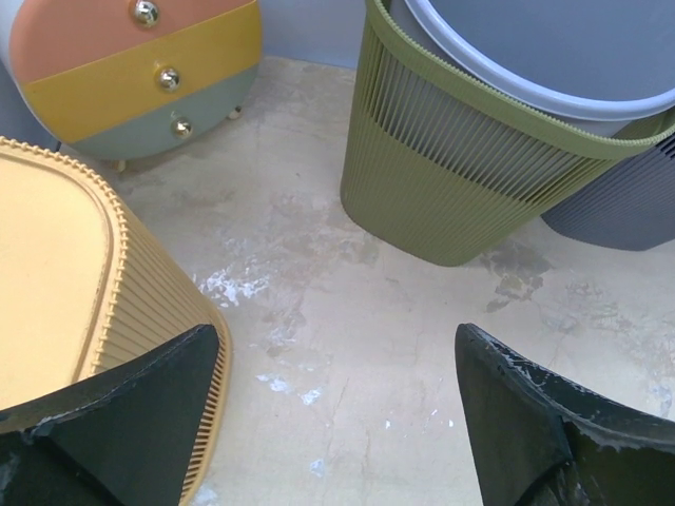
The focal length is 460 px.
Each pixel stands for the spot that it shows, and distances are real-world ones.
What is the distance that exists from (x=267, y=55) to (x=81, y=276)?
20.77 inches

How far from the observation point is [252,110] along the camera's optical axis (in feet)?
1.991

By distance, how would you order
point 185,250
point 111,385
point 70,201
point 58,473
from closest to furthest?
point 58,473, point 111,385, point 70,201, point 185,250

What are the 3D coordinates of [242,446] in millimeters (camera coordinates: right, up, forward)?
(-95, -194, 457)

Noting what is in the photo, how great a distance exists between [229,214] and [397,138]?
24.9 cm

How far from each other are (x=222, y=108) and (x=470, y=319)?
387mm

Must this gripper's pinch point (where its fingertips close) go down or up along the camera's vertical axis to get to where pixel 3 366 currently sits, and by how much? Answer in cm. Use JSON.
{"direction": "down", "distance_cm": 2.0}

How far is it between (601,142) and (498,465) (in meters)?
0.248

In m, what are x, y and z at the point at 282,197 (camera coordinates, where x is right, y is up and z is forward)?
(-0.067, 0.068, 0.565)

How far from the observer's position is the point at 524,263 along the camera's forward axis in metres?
0.576

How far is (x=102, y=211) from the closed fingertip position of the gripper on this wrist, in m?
0.135

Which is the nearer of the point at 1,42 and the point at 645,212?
the point at 1,42

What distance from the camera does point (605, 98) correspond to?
1.271 feet

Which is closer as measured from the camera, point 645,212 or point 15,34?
point 15,34

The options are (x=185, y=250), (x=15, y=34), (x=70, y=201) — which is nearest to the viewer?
(x=70, y=201)

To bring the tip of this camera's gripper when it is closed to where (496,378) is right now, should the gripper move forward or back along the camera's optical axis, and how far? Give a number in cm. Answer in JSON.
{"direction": "back", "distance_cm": 4.4}

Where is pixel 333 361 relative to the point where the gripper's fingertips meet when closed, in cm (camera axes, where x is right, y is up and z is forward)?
(-0.4, -9.3, 35.1)

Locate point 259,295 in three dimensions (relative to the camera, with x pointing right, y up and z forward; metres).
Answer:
(-0.086, -0.048, 0.516)

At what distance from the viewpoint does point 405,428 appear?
1.585 ft

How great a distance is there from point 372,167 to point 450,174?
0.089 m

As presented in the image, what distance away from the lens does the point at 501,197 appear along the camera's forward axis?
0.382 meters

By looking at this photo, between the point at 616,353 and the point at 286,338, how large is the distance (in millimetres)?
409

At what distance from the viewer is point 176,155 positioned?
56.7 cm

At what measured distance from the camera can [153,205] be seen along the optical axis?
0.539 m

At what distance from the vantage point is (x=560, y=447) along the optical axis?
73 millimetres

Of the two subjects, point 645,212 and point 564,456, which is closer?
point 564,456

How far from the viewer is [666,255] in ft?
2.005
